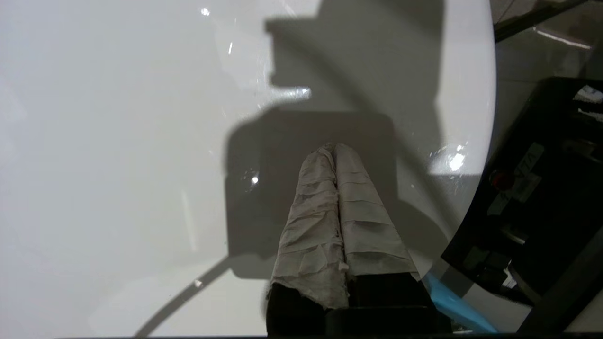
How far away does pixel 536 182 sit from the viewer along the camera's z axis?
0.401m

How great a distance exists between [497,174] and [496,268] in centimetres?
16.9

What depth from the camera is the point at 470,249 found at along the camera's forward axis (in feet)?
1.533

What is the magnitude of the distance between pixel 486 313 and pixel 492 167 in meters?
0.245

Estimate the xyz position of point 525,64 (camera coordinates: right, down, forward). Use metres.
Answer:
(0.270, -0.127, 0.367)

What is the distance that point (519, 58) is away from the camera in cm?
36.8

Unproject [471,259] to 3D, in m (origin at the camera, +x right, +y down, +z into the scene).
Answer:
(0.265, 0.141, 0.471)

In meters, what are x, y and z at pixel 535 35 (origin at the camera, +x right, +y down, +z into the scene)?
(0.284, -0.163, 0.369)

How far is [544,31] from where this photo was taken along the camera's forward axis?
0.375m

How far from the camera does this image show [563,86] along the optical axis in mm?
365

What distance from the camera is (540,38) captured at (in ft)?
1.207

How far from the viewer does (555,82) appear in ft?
1.195

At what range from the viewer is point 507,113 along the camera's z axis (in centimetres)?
38.1

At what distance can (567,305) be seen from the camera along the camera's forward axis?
23.7 cm
